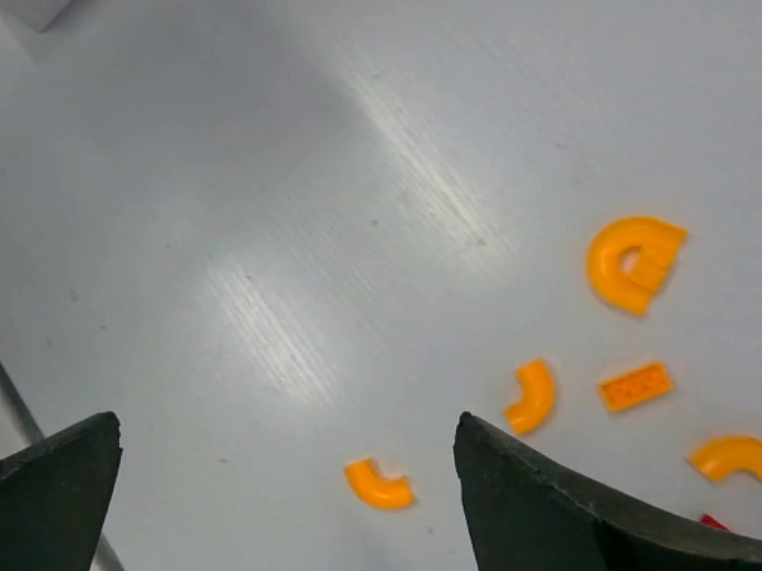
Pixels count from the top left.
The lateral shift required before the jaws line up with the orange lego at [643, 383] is 18 cm right.
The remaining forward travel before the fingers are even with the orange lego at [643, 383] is 10 cm.
